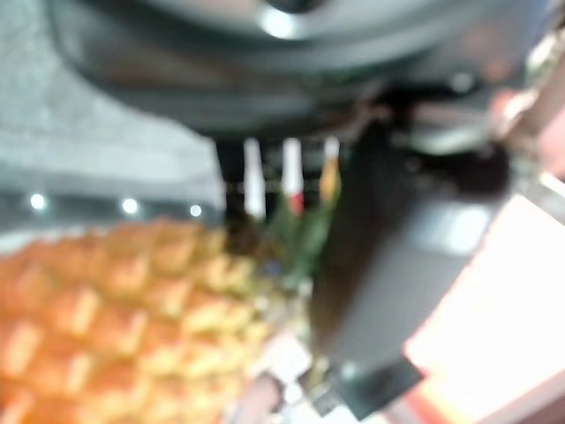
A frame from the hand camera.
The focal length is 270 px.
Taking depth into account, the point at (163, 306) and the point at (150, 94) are 3 inches apart.
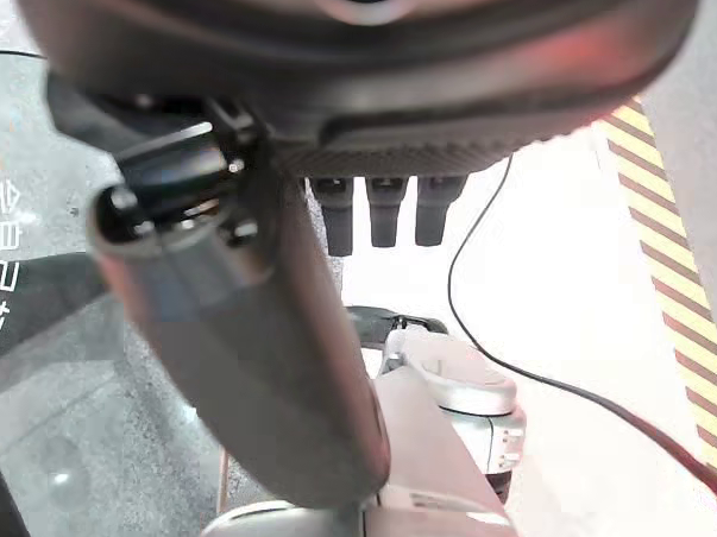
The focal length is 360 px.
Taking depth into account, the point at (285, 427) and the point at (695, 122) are 40 inches apart.
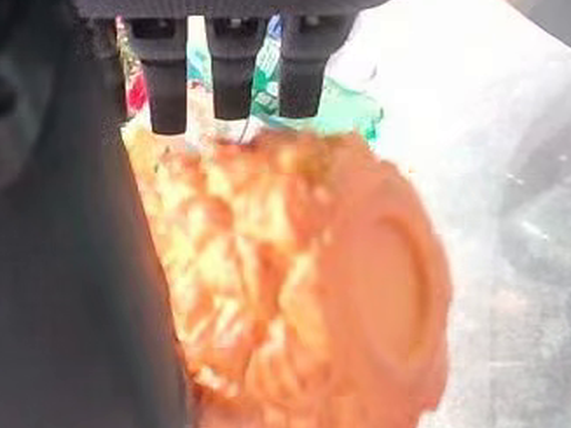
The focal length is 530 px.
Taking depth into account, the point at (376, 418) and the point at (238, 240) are 2 inches apart.
